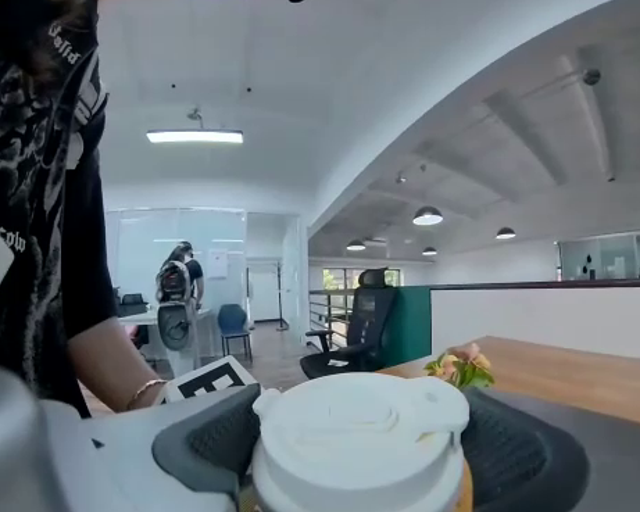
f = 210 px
How far back from the lens is point (235, 297)? Reply in plain English.
Answer: The depth is 3.40 meters.
How far back from the lens is point (257, 186)? Reply in plain English.
Answer: The depth is 3.70 meters.
How far back from the lens is point (506, 169)? Reply in plain English.
Answer: The depth is 3.21 meters.
How far back from the lens is point (543, 340)? Reply in plain English.
Answer: The depth is 0.47 meters.
